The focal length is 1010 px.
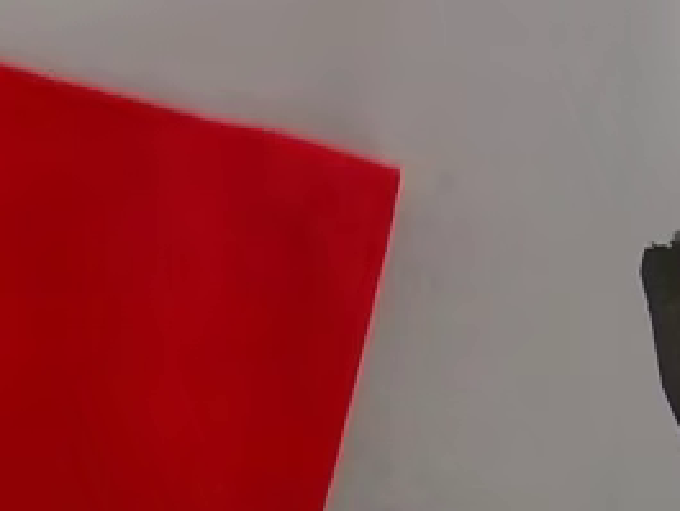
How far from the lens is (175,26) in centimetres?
12.6

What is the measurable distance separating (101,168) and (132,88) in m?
0.011

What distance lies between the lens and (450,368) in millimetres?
135

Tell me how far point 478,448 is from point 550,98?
0.049 metres

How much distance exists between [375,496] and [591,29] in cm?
7.1

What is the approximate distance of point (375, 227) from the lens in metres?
0.134

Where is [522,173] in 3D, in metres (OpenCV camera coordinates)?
(0.025, -0.011, 0.141)

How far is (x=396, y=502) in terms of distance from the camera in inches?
5.19

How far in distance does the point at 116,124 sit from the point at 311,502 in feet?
0.174

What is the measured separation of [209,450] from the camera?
12.5 centimetres

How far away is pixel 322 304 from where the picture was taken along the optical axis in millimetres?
131

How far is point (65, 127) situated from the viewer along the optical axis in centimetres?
12.1

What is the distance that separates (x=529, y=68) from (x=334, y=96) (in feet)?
0.096

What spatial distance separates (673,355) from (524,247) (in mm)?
42

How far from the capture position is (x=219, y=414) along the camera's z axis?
0.126 m

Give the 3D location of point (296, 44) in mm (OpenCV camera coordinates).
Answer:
(-6, -28, 131)

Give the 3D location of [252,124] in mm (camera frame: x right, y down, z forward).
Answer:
(-11, -17, 129)

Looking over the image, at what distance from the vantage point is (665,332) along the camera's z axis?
0.332ft
